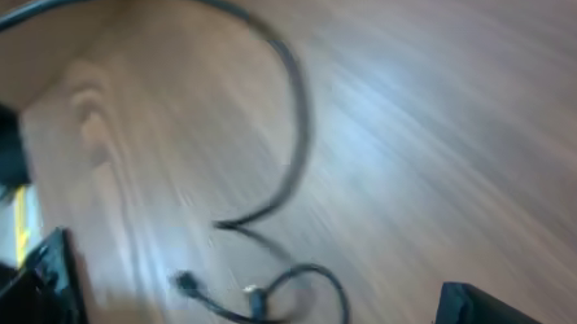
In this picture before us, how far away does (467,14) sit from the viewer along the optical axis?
0.495 m

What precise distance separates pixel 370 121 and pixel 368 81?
5.5 centimetres

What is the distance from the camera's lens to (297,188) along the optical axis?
50.6 cm

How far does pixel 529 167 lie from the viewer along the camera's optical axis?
40.8cm

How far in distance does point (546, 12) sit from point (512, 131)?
0.455 feet

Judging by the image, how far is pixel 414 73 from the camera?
49.7cm

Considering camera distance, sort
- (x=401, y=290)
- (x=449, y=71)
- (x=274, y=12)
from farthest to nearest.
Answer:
(x=274, y=12), (x=449, y=71), (x=401, y=290)

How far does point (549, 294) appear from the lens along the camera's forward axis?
1.205ft

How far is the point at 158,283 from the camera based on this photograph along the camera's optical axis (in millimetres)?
544

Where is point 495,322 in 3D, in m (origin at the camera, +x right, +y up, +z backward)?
(0.038, -0.029, -0.082)

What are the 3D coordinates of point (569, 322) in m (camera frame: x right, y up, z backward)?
(0.219, -0.125, -0.356)

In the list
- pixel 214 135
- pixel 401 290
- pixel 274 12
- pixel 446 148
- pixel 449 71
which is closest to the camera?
pixel 401 290

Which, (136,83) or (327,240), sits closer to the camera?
(327,240)

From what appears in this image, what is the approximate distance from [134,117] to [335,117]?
0.367 m

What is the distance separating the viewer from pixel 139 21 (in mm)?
808

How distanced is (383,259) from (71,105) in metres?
0.682

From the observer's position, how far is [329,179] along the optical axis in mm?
493

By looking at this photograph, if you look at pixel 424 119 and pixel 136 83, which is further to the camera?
pixel 136 83

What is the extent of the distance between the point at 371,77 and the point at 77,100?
1.953ft

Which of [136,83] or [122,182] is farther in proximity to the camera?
[136,83]

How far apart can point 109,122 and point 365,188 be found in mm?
487

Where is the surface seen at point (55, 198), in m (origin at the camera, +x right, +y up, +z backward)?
(-0.418, -0.067, -0.714)

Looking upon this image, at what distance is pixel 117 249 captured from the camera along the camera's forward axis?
0.598 meters
